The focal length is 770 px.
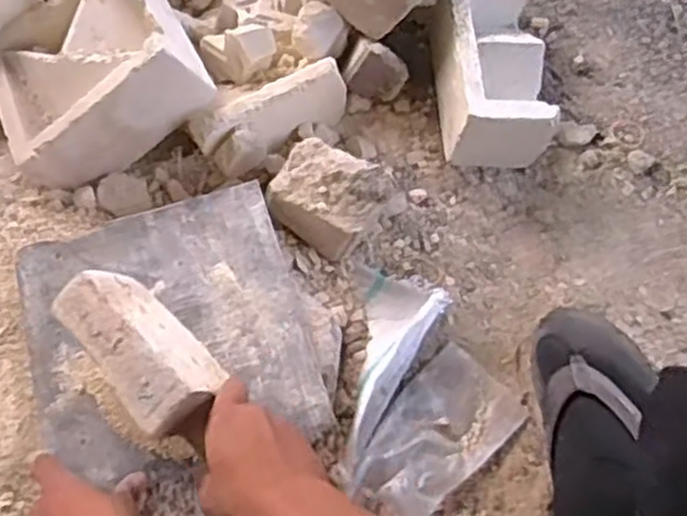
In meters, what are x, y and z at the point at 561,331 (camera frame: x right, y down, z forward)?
(0.209, 0.069, 0.769)

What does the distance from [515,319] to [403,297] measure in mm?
117

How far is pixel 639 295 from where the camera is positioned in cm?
81.7

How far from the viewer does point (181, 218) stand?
2.432ft

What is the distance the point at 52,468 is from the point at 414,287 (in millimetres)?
382

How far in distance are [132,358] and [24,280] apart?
0.667 feet

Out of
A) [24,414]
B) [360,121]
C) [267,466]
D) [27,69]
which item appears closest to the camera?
[267,466]

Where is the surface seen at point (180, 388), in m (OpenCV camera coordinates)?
(-0.121, 0.095, 0.566)

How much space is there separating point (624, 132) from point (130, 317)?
59.8cm

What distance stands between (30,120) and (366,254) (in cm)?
39.3

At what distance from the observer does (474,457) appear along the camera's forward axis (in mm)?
737

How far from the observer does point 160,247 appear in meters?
0.726

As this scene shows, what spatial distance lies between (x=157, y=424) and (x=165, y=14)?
0.468 metres

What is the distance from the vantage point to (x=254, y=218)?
2.443 ft

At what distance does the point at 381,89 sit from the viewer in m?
0.876

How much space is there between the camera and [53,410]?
2.164ft

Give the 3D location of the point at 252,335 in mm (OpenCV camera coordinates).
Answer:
(-84, 69, 698)

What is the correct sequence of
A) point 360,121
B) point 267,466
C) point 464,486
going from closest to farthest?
point 267,466 < point 464,486 < point 360,121

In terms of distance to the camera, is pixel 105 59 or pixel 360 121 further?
pixel 360 121

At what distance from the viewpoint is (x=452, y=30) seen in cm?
83.8

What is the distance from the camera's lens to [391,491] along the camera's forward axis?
0.709m

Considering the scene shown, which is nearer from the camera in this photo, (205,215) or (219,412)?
(219,412)
